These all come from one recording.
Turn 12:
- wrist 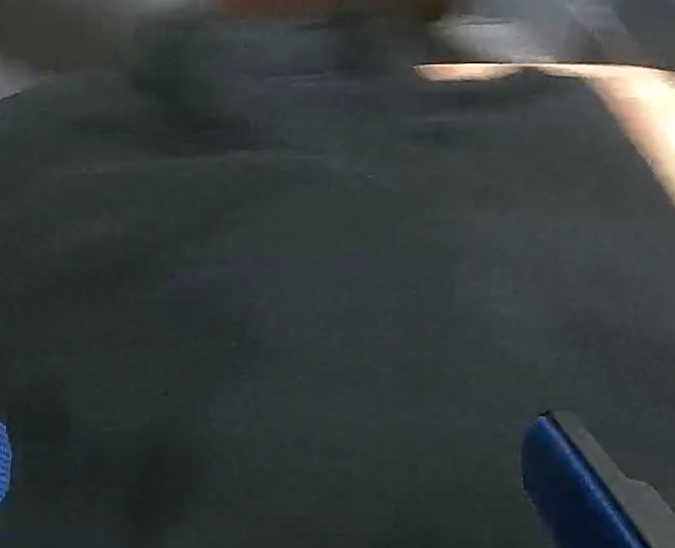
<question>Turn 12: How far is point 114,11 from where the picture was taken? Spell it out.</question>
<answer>Sixty-six centimetres.</answer>
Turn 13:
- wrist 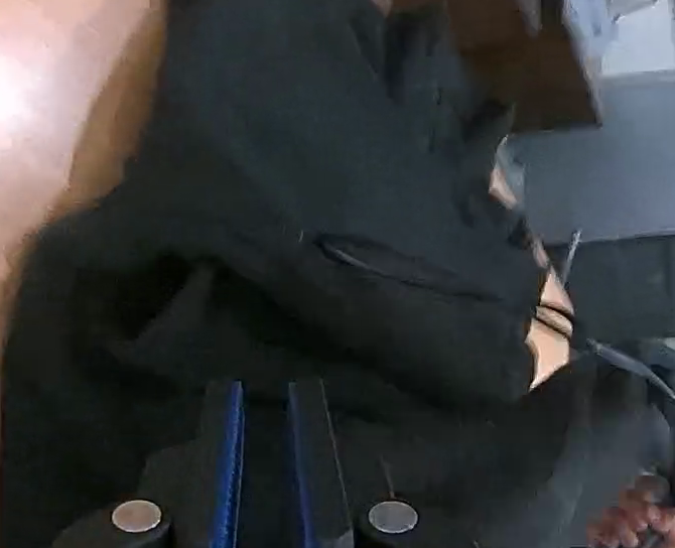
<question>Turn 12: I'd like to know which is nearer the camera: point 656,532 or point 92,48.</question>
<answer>Point 656,532.</answer>
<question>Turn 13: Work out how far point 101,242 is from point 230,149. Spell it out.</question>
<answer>Seven centimetres.</answer>
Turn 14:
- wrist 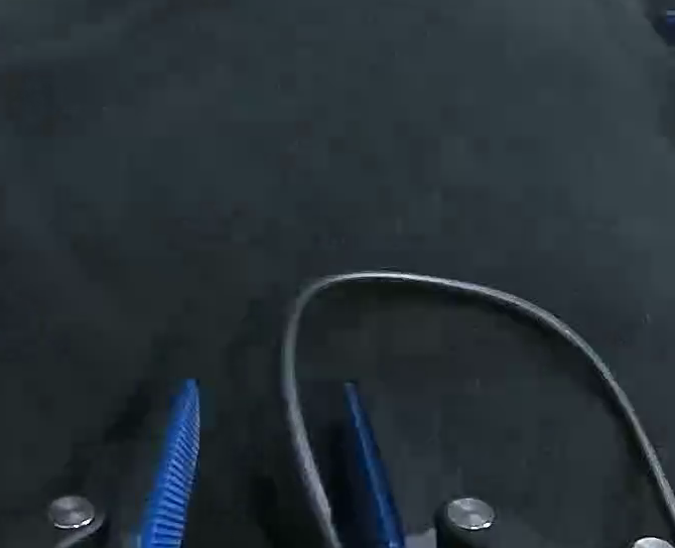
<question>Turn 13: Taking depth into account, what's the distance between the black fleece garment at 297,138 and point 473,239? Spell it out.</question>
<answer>Twenty-two centimetres.</answer>
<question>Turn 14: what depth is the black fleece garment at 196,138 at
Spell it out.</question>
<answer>Sixteen centimetres.</answer>
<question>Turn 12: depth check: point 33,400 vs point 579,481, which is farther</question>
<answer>Point 33,400.</answer>
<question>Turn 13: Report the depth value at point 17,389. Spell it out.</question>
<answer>Twenty centimetres.</answer>
